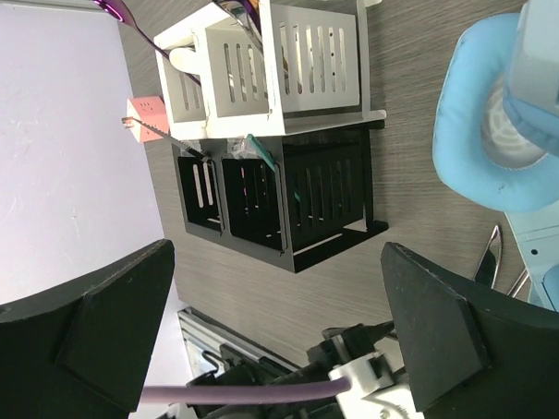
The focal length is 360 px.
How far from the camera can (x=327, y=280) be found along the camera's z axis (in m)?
0.45

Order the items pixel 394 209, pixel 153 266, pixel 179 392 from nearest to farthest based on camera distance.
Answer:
pixel 153 266
pixel 179 392
pixel 394 209

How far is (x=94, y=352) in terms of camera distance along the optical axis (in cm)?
8.9

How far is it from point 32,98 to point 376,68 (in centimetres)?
67.8

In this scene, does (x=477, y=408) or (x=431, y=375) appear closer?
(x=477, y=408)

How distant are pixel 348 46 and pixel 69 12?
69.3cm

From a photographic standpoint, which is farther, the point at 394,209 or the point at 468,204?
the point at 394,209

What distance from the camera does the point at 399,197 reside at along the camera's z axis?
34.6cm

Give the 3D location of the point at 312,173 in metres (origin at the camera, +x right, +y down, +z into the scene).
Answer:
(0.027, -0.029, 0.298)

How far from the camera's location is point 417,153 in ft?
1.05

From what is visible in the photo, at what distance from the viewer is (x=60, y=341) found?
0.07 m

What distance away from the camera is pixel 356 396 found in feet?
0.66

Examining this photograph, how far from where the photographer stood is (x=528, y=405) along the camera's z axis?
65mm

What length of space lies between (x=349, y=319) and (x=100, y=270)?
1.246 ft

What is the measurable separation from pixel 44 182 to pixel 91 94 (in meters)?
0.20

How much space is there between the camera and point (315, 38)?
0.28 m

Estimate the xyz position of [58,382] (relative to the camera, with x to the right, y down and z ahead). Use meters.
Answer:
(-0.046, 0.036, 0.075)

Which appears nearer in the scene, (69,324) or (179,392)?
(69,324)

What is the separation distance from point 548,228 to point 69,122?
806 millimetres

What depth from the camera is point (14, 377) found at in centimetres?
6.3

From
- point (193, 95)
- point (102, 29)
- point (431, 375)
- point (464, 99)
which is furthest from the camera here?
point (102, 29)

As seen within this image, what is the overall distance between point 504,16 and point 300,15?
13.4cm

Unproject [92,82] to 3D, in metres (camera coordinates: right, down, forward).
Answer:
(-0.393, -0.268, 0.755)
